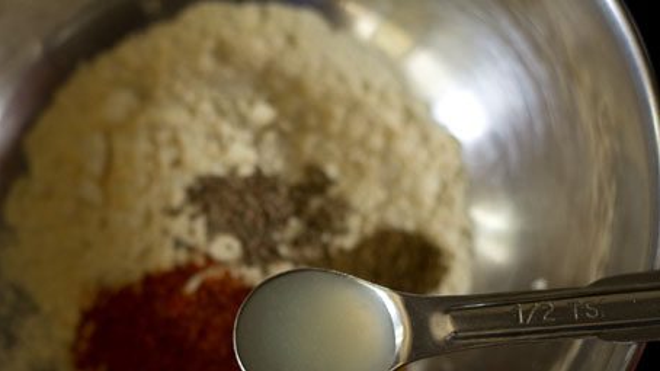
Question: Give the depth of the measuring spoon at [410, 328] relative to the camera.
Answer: 8.9 in, roughly.

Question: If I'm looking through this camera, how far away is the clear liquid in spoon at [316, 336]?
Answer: 9.2 in or so.

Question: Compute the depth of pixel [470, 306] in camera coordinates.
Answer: Around 8.7 in.

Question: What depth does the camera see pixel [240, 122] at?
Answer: Approximately 10.4 in.

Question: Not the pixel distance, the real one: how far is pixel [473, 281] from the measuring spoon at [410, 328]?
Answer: Around 1.8 in, point to point.

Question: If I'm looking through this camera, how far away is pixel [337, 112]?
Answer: Roughly 10.6 in.

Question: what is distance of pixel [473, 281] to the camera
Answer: 10.5 in, roughly.

